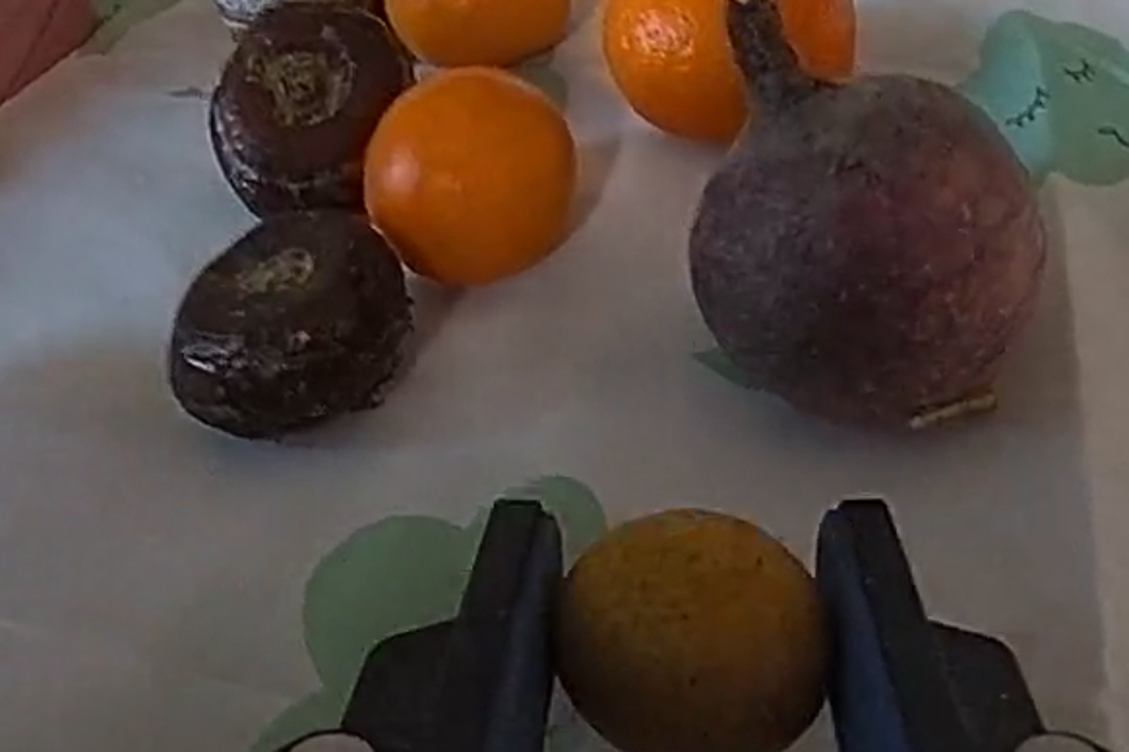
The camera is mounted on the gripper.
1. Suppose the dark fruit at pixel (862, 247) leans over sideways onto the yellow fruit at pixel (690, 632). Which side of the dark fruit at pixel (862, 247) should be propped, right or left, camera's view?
Left.
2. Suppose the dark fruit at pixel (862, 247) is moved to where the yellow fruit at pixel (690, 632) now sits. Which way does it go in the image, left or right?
Left.
